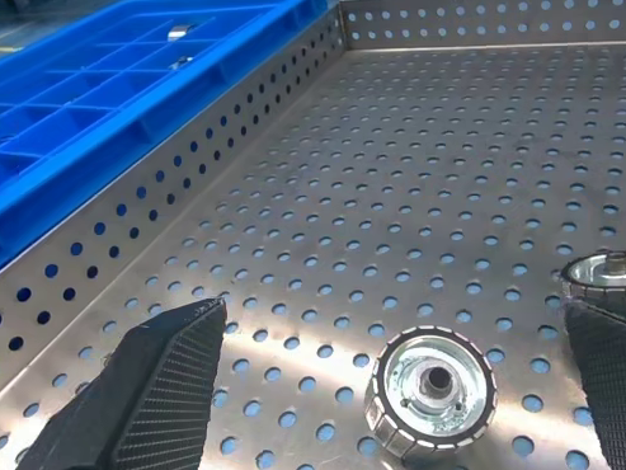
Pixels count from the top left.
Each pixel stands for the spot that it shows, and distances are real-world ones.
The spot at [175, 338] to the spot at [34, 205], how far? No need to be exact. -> 22 centimeters.
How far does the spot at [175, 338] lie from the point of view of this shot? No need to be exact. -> 8 centimeters.
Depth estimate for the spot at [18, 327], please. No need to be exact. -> 24 centimeters.
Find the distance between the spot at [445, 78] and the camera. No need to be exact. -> 40 centimeters.
